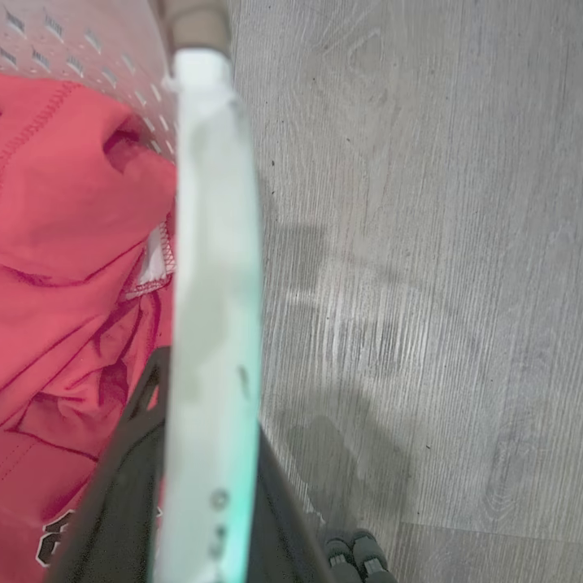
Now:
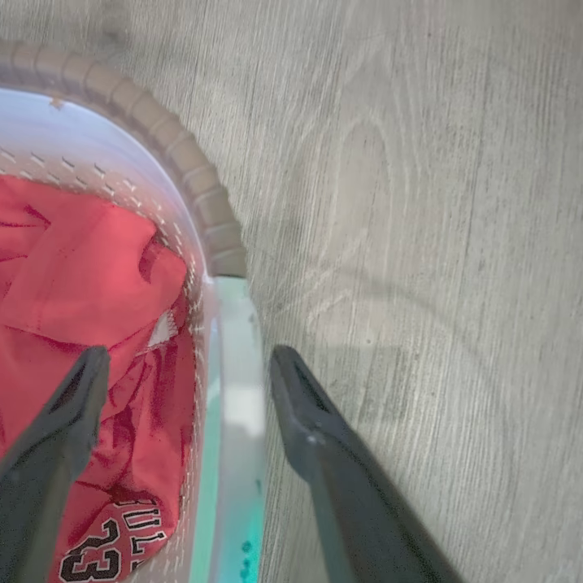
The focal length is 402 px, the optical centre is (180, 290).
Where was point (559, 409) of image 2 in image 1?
[544, 102]
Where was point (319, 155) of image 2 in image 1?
out of view
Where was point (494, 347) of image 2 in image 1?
[490, 60]
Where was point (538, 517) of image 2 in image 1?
[534, 182]
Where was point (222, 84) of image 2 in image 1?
out of view
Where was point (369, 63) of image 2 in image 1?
out of view
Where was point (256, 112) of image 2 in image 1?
out of view
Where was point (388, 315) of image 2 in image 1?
[408, 45]
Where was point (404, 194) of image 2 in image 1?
out of view
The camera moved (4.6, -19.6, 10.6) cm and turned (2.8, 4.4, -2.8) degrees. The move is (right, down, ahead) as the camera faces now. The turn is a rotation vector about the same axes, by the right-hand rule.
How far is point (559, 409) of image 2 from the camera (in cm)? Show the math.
In image 1: (544, 102)
Lens distortion: too large to triangulate
Depth ≈ 23.4 cm
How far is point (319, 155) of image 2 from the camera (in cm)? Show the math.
In image 1: out of view, so can't triangulate
Depth ≈ 25.4 cm
